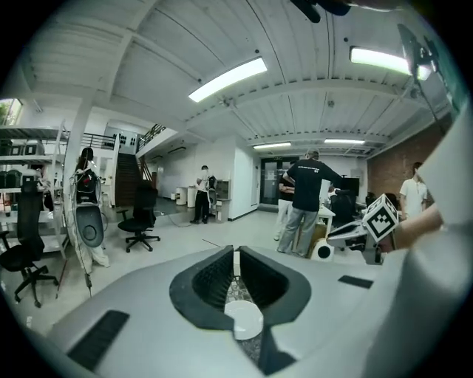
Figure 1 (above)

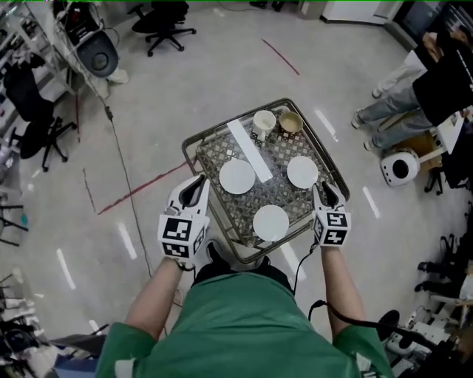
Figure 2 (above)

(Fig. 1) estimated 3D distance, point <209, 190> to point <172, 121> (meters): 2.18
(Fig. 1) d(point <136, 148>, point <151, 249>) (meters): 8.88
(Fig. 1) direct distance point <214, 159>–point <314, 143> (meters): 3.73
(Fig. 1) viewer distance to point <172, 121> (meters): 2.50
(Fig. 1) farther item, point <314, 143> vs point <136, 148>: point <136, 148>
